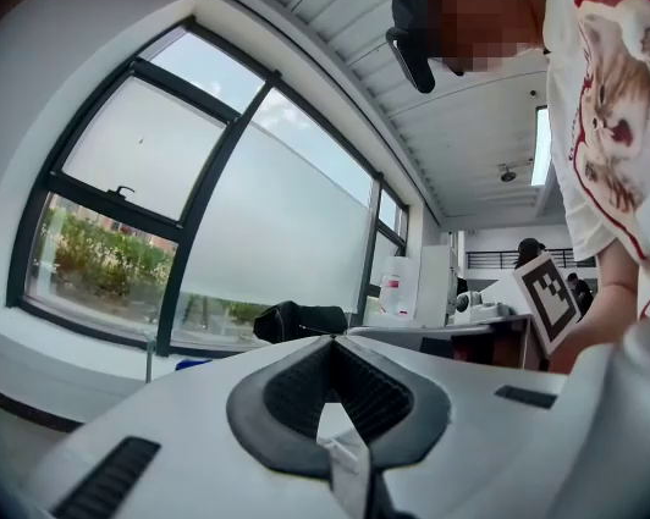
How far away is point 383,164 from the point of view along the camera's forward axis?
2104mm

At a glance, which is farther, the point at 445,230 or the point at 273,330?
the point at 445,230

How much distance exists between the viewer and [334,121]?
1.627m

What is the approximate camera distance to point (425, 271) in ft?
7.737

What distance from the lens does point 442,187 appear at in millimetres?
2590

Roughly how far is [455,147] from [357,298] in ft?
7.431

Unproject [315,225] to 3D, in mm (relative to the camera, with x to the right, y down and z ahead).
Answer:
(-81, -301, 1594)

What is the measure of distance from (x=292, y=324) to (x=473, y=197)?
345.8cm

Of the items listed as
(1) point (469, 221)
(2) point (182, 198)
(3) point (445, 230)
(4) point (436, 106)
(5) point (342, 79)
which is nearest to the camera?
(2) point (182, 198)

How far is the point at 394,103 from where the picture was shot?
1.510 metres

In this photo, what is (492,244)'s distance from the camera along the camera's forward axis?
574.7 centimetres

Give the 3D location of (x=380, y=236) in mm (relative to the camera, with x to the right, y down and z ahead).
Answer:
(733, -303, 2347)

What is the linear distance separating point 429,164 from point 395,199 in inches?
29.39

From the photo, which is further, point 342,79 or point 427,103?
point 427,103

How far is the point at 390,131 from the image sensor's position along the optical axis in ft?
5.640

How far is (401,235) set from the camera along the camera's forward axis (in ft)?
9.134

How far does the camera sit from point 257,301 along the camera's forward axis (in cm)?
123.8

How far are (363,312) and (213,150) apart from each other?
202.1cm

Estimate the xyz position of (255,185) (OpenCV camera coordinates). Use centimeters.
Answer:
(-49.3, -52.3, 120.0)

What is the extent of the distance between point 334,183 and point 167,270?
5.109 feet

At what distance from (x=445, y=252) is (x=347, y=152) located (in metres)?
1.822

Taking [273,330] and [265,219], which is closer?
[273,330]

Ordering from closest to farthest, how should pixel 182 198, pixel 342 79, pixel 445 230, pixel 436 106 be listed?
pixel 182 198
pixel 342 79
pixel 436 106
pixel 445 230
